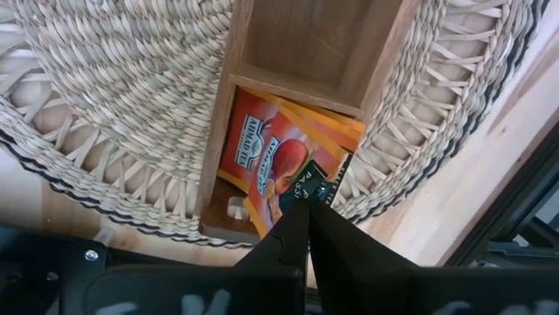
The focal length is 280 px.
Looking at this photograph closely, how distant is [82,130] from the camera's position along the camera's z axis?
0.19 meters

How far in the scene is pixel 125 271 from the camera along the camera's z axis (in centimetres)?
3.6

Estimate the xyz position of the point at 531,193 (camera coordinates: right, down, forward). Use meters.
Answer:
(0.204, 0.028, 0.229)

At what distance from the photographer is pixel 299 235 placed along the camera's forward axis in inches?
2.91

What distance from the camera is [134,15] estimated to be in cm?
16.4

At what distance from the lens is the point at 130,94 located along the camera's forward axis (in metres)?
0.18

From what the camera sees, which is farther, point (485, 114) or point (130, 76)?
point (485, 114)

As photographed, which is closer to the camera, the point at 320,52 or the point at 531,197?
the point at 320,52

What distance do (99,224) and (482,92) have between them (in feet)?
1.01

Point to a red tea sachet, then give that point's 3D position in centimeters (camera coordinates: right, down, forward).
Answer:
[265, 166], at (-0.7, 0.4, 14.4)

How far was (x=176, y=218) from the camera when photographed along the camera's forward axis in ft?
0.74

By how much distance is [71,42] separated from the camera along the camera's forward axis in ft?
0.55

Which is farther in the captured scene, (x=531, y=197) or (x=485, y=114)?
(x=531, y=197)

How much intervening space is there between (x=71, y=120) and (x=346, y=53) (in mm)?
183

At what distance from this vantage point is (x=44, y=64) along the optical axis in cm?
17.2

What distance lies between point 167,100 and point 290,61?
84mm

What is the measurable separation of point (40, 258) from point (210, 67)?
19.2 cm

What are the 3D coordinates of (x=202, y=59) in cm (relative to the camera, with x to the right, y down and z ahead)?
(-4.9, -6.2, 17.7)
